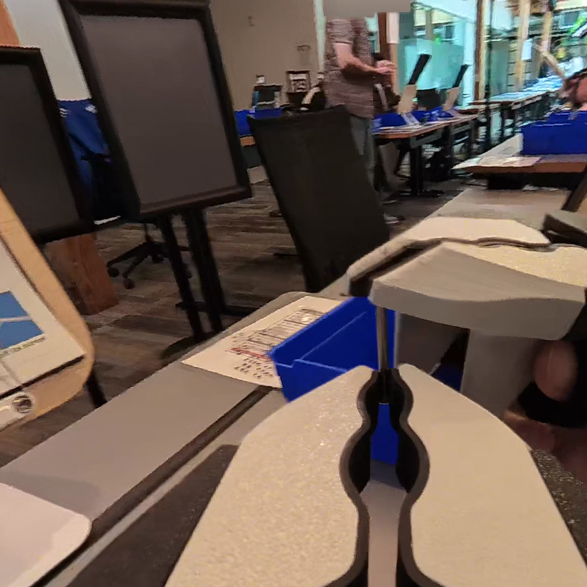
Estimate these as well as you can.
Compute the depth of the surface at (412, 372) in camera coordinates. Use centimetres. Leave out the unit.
12

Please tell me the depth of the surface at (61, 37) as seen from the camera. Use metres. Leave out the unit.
5.19

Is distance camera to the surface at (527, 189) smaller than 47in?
No

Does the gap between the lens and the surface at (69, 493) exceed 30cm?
Yes

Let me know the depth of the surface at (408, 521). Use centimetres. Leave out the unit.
7

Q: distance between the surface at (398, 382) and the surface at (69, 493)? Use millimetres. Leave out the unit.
459

